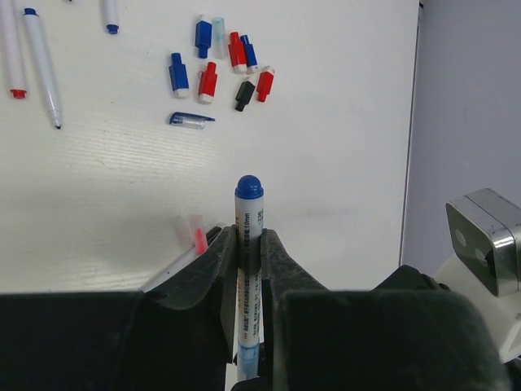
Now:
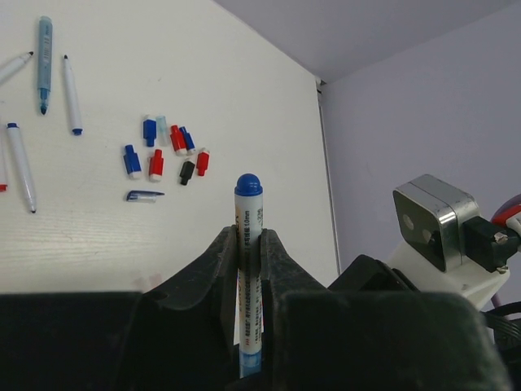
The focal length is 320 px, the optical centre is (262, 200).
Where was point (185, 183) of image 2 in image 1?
[241, 109]
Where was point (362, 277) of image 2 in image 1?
moved
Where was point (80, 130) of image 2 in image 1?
[115, 28]
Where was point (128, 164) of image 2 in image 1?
[173, 77]
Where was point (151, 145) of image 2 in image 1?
[204, 56]
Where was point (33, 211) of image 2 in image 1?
[58, 126]
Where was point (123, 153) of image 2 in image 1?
[168, 63]
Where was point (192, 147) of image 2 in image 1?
[254, 63]
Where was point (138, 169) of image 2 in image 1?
[186, 85]
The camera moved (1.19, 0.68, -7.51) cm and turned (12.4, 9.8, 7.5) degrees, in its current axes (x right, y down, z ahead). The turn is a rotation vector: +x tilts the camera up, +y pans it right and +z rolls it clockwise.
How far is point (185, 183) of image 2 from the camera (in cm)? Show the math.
In image 1: (241, 109)
Lens distortion: small
With the camera's turn undone = (241, 109) rotated by (-12.4, -9.8, -7.5) degrees = (179, 186)
Shift in x = 179 − 185 = -6 px, too small to triangulate
Estimated depth ≈ 43.0 cm
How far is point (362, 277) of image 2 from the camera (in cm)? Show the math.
In image 1: it moved, so can't triangulate
Estimated depth ≈ 19.0 cm
